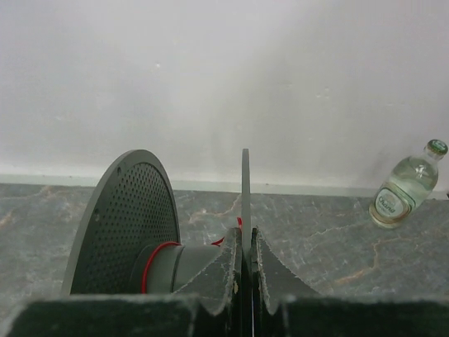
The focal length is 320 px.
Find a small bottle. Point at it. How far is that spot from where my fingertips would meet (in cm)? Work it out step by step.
Where the fingertips would meet: at (246, 238), depth ≈ 14.9 cm
Small bottle: at (413, 179), depth ≈ 47.9 cm
Forward = object depth - fingertip depth = 47.9 - 14.9 = 33.0 cm
Right of the fingertips ≈ 24.4 cm
Down from the fingertips ≈ -4.7 cm
Distance = sqrt(forward^2 + right^2 + down^2) = sqrt(33.0^2 + 24.4^2 + (-4.7)^2) = 41.3 cm
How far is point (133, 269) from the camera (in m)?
0.17
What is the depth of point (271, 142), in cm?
52.4
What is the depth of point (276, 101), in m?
0.47
